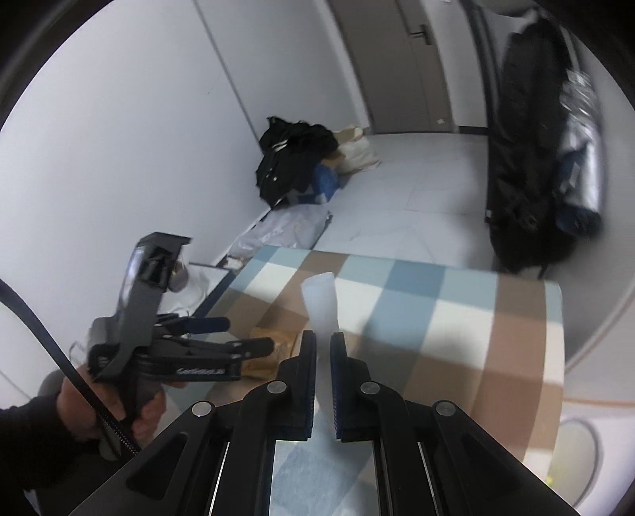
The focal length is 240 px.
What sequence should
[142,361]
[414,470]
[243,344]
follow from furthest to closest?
[243,344] → [142,361] → [414,470]

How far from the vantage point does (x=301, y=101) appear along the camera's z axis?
1404 millimetres

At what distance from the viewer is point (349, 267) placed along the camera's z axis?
1.018ft

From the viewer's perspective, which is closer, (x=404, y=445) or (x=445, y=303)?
(x=404, y=445)

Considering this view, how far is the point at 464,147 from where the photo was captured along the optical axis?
146.4cm

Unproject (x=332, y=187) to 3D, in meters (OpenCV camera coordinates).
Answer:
(0.053, -0.519, 1.396)

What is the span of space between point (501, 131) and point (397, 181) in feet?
3.79

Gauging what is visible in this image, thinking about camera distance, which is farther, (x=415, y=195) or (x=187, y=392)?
(x=415, y=195)

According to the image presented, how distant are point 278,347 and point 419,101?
2419 mm

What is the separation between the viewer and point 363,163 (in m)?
1.49

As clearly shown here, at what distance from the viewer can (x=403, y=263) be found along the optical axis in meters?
0.28

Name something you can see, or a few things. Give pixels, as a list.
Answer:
- packet (266,361)

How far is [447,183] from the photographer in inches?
46.02

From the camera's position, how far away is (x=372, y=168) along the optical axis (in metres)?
1.54

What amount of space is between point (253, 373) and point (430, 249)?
82.3 cm

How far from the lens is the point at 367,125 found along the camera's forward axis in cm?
215.1

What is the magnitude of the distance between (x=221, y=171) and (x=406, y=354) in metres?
1.19

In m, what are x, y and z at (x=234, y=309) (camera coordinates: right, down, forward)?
(-0.126, 0.048, 0.327)
